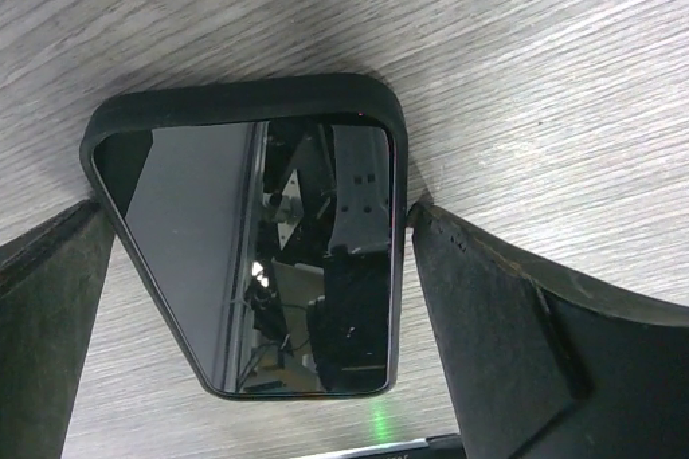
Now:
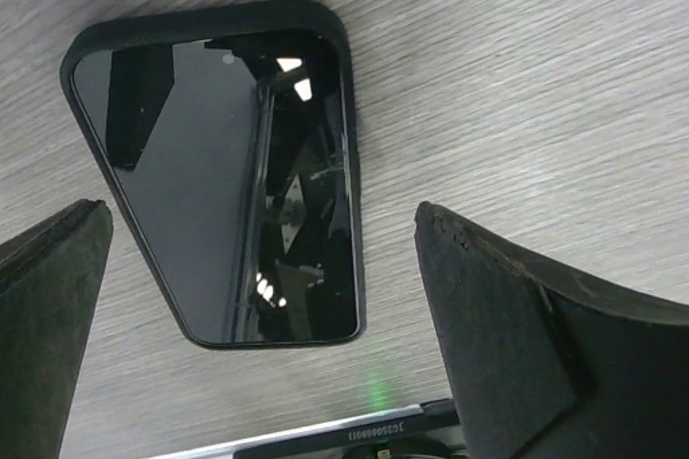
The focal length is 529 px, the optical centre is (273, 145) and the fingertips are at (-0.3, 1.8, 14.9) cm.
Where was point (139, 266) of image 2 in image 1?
[135, 317]
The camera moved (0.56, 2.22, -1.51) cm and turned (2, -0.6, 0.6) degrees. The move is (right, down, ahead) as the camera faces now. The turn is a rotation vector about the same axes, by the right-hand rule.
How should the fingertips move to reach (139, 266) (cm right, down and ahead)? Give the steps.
Same point in image 1: (135, 317)
Lens distortion: small
Corrected for the turn = (135, 317) rotated by (-2, 0.6, -0.6) degrees = (141, 339)
Disparity in y = 339 - 266 = 73 px
Pixels from centre = 339 - 145 = 194 px
Depth = (focal length × move down - pixels from centre × move ahead) / disparity = (529 × 2.22 - 194 × (-1.51)) / 73 = (1174.38 - (-292.94)) / 73 = 1467.32 / 73 = 20.1 cm
Right of the camera = (x - centre x) × depth / focal length = (139 - 273) × 20.1 / 529 = -5.1 cm
Down from the camera = (y - centre y) × depth / focal length = (266 - 145) × 20.1 / 529 = 4.6 cm
From the fingertips = (right, down, depth) - fingertips = (-5.1, 4.6, 20.1) - (-0.3, 1.8, 14.9) = (-4.8, 2.8, 5.2) cm
Between the fingers? no
